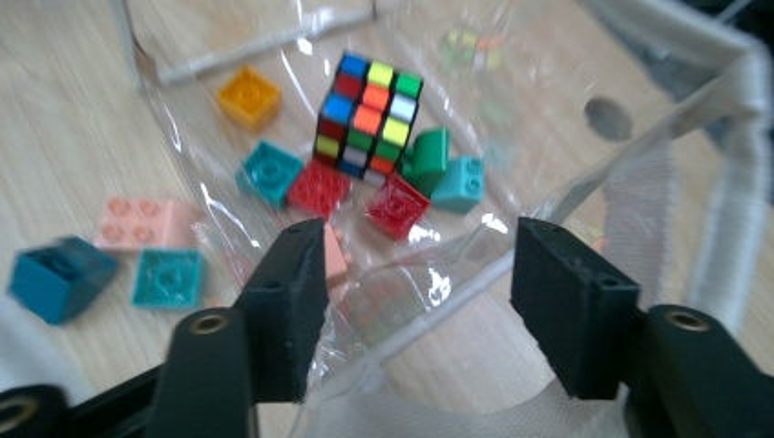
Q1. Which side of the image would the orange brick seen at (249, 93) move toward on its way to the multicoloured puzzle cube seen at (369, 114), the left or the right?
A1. right

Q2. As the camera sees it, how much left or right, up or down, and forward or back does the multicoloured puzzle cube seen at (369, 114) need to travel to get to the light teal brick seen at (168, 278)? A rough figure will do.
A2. left: 11 centimetres; down: 10 centimetres; back: 2 centimetres

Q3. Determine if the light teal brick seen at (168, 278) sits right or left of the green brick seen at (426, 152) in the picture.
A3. left

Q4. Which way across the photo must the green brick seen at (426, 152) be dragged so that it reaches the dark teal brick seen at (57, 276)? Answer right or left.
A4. left

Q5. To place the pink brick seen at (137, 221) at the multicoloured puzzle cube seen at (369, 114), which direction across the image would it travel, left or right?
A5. right

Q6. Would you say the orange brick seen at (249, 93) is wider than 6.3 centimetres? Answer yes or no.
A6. no

